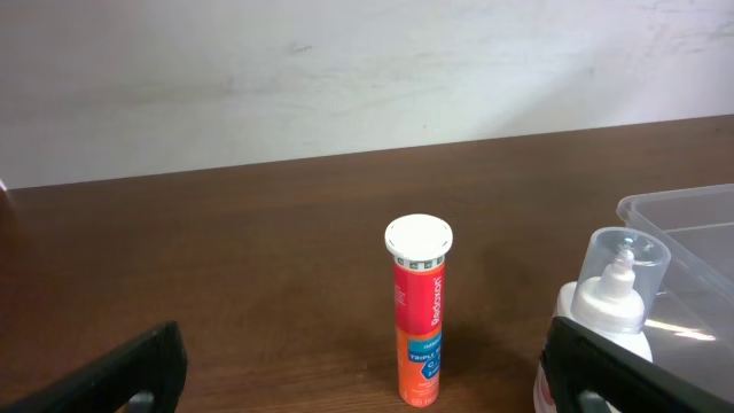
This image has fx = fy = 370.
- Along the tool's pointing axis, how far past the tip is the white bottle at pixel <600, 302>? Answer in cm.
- ~7.7 centimetres
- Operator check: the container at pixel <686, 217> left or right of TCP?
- right
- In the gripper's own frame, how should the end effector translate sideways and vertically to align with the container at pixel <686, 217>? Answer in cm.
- 23.1 centimetres right and 5.2 centimetres down
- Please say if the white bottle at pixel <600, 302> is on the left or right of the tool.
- right
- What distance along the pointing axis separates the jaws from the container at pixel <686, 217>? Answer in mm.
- ~167 millimetres
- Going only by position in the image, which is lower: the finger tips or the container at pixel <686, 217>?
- the finger tips
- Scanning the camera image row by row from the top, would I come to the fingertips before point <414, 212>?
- no
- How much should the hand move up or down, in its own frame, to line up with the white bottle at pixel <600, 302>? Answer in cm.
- 5.4 centimetres down
